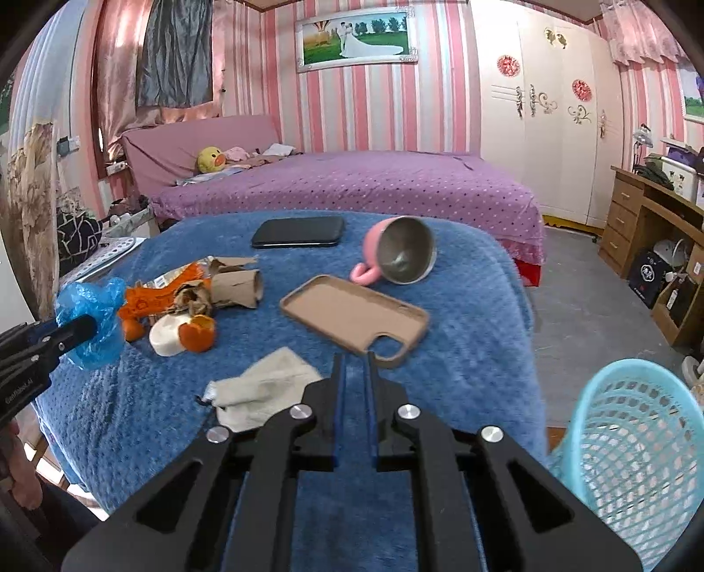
(1) Is point (460, 358) farther from the camera than point (379, 231), or is it the other way around?
Solution: point (379, 231)
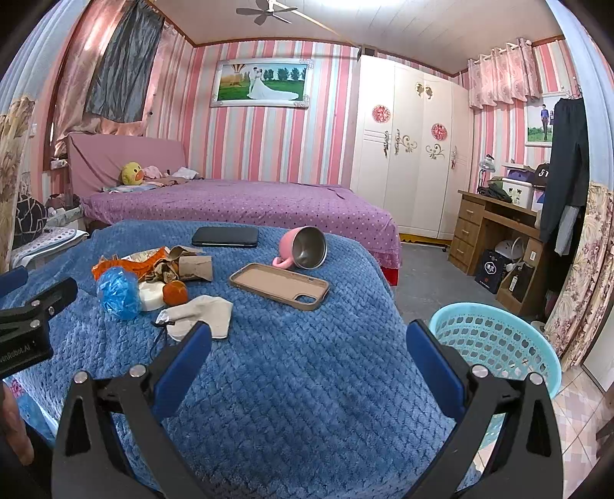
(2) Is point (400, 383) farther from the camera than point (458, 178), or is it the other way around?
Solution: point (458, 178)
